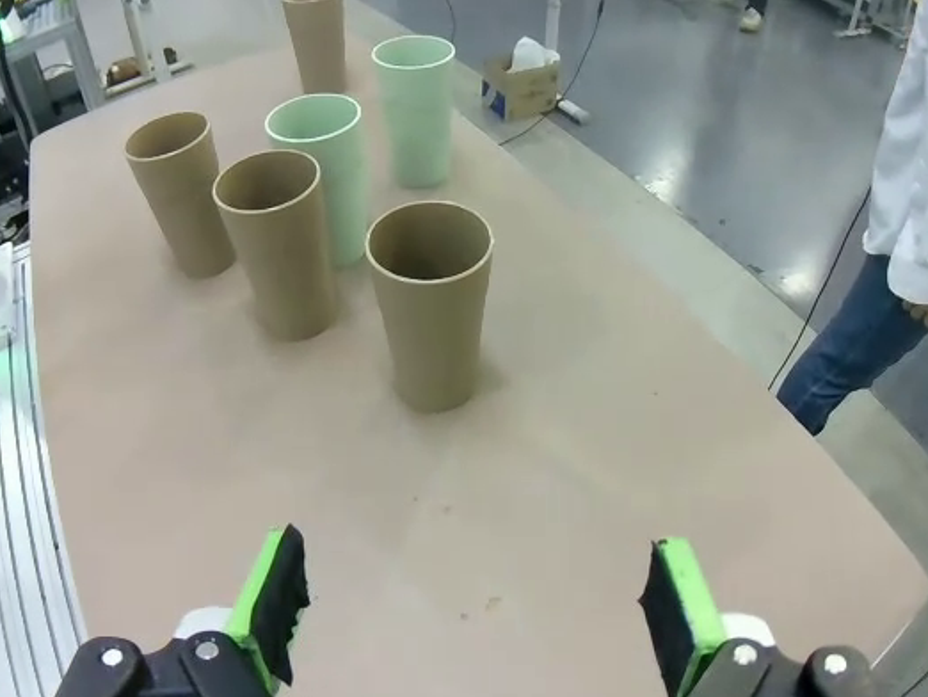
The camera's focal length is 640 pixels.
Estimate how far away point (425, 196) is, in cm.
72.9
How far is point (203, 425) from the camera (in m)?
0.530
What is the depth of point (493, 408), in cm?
53.2
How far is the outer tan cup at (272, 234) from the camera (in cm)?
58.2
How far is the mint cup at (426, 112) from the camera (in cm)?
69.8
